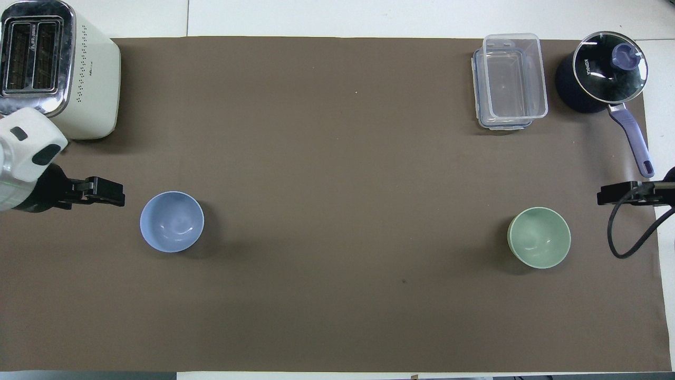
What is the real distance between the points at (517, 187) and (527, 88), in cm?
24.3
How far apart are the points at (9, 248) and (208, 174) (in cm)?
48.6
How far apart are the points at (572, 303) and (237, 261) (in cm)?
77.9
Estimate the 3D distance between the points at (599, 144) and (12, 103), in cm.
128.0
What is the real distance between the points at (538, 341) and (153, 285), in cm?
88.5
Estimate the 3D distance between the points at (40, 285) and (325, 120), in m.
0.767
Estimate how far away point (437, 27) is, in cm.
91.0
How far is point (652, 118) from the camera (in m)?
0.879
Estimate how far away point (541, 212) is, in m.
0.827
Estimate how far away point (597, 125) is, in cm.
87.7
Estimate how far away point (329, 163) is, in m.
0.870
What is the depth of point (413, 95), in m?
0.885
